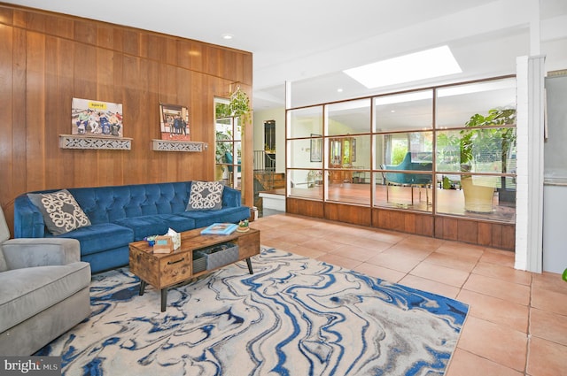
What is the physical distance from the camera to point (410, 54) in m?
4.86

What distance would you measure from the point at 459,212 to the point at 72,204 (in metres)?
4.98

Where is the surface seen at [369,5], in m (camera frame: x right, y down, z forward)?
(1.06, -2.25, 3.73)

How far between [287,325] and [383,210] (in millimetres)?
3472

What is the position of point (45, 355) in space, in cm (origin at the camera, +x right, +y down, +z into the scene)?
(-142, 100, 181)

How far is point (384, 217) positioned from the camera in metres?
5.14

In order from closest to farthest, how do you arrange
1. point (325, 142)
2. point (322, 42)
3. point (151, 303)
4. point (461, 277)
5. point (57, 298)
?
1. point (57, 298)
2. point (151, 303)
3. point (461, 277)
4. point (322, 42)
5. point (325, 142)

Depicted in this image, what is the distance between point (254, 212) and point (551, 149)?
4.40 metres

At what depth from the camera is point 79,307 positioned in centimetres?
210

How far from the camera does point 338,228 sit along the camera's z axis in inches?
205

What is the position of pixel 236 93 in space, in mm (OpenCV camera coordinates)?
(-793, -1617, 5164)

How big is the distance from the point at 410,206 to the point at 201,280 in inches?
139

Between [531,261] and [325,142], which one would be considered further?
[325,142]

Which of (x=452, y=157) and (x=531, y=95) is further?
(x=452, y=157)

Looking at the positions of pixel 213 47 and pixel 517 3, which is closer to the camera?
pixel 517 3

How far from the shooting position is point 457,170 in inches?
175

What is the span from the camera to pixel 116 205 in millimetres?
3756

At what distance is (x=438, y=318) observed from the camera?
2256 mm

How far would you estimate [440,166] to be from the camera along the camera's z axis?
4594 millimetres

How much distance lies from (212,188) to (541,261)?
409 cm

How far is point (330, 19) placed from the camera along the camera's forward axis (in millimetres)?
4094

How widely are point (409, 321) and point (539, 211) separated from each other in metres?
2.12

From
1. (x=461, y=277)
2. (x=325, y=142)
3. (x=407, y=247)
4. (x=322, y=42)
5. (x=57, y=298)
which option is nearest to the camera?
(x=57, y=298)
